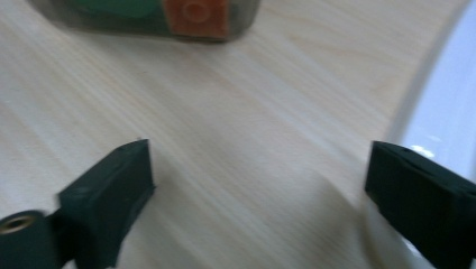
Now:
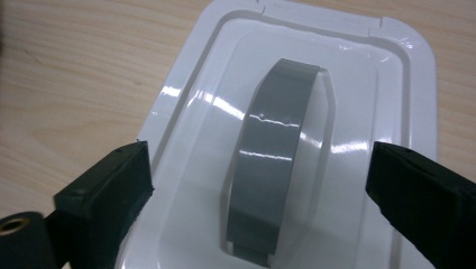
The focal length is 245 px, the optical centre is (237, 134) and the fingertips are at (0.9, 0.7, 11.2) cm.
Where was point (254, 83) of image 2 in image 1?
out of view
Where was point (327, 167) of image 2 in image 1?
out of view
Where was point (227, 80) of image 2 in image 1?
out of view
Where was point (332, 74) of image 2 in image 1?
out of view
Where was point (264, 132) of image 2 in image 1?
out of view
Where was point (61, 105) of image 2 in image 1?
[317, 24]
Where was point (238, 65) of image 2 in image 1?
out of view
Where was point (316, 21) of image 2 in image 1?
out of view
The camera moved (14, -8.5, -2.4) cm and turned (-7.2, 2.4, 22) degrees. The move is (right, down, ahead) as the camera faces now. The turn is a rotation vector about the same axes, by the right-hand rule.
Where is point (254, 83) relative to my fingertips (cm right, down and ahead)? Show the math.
Match in image 1: out of view, so can't triangulate
Estimated depth: about 16.7 cm
Right of the camera = (x - centre x) * depth / focal length = (254 - 237) * 16.7 / 245 = 1.2 cm
Down from the camera = (y - centre y) * depth / focal length = (83 - 134) * 16.7 / 245 = -3.5 cm
From the fingertips = (right, down, depth) - fingertips = (1.2, -3.5, 16.7) - (0.9, 0.7, 11.2) = (0.3, -4.2, 5.5) cm
Between the fingers? no
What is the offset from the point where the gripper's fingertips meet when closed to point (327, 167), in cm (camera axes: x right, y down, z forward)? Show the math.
Match in image 1: out of view, so can't triangulate
Estimated depth: about 15.1 cm
Right of the camera = (x - centre x) * depth / focal length = (327 - 237) * 15.1 / 245 = 5.5 cm
Down from the camera = (y - centre y) * depth / focal length = (167 - 134) * 15.1 / 245 = 2.0 cm
From the fingertips = (right, down, depth) - fingertips = (5.5, 2.0, 15.1) - (0.9, 0.7, 11.2) = (4.6, 1.3, 3.9) cm
Between the fingers? no
